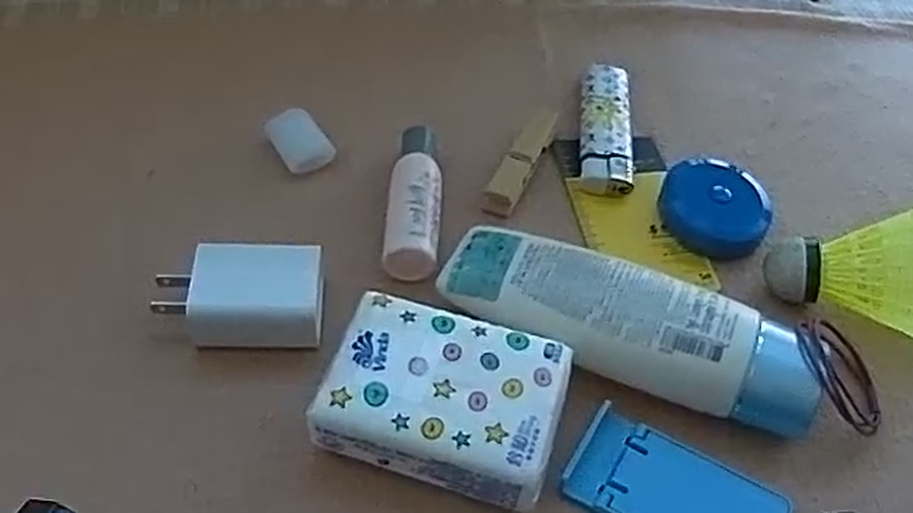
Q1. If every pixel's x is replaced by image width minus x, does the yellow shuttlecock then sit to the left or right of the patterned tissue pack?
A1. left

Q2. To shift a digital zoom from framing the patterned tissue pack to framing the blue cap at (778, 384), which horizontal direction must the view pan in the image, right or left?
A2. right

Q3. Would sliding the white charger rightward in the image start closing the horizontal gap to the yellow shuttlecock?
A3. yes

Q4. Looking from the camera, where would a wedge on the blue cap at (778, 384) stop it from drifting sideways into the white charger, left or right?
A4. left

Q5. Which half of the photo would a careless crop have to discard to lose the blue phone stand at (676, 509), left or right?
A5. right

